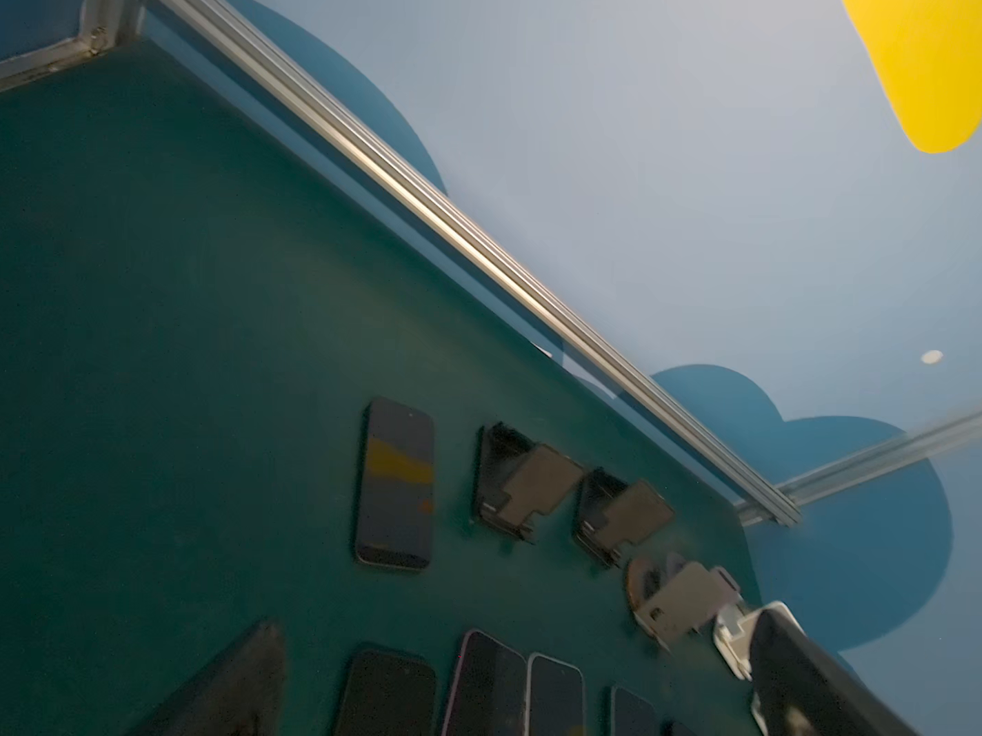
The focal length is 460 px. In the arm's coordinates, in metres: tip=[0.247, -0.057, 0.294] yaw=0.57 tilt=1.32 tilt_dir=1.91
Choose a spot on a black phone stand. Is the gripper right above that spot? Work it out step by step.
Black phone stand: pixel (529, 475)
Where the gripper would land: below the image
Offset right in the image: about 0.206 m
Offset up in the image: about 0.195 m
Image right, in the arm's axes = (cos(yaw), sin(yaw)) = (cos(0.57), sin(0.57)) = (0.842, 0.540)
Image up, in the arm's axes = (-sin(yaw), cos(yaw)) = (-0.540, 0.842)
Move = offset right * image right + offset up * image up = 0.206 * (0.842, 0.540) + 0.195 * (-0.540, 0.842) = (0.068, 0.275) m
Target = tip + move = (0.247, -0.057) + (0.068, 0.275) = (0.315, 0.218) m
Length of the move = sqrt(0.068^2 + 0.275^2) = 0.283 m
Lined up (within 0.02 m)? 0.283 >= 0.02, so no
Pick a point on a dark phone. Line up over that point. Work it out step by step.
Dark phone: pixel (483, 711)
Where the gripper would land: below the image
Offset right in the image: about 0.209 m
Offset up in the image: about 0.029 m
Image right, in the arm's axes = (cos(yaw), sin(yaw)) = (cos(0.57), sin(0.57)) = (0.842, 0.540)
Image up, in the arm's axes = (-sin(yaw), cos(yaw)) = (-0.540, 0.842)
Move = offset right * image right + offset up * image up = 0.209 * (0.842, 0.540) + 0.029 * (-0.540, 0.842) = (0.160, 0.137) m
Target = tip + move = (0.247, -0.057) + (0.160, 0.137) = (0.407, 0.080) m
Length of the move = sqrt(0.160^2 + 0.137^2) = 0.211 m
Lined up already (within 0.02 m)? 0.211 >= 0.02, so no
